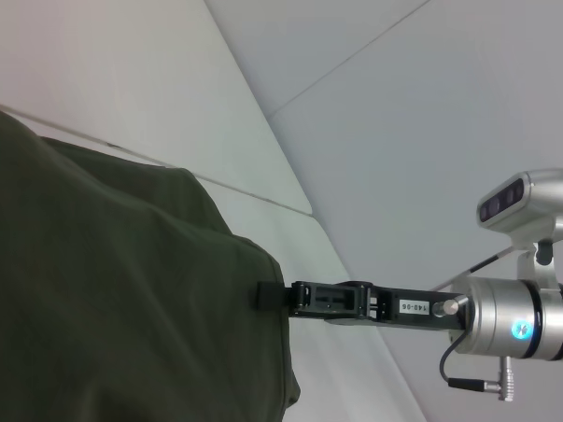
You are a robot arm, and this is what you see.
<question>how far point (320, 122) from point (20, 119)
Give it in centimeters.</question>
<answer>60.5 cm</answer>
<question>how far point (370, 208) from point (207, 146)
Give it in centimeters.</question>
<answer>32.2 cm</answer>
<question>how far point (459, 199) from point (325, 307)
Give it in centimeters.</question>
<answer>46.2 cm</answer>
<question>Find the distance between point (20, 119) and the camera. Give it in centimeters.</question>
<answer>38.3 cm</answer>
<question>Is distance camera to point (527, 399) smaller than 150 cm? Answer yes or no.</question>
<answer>Yes</answer>
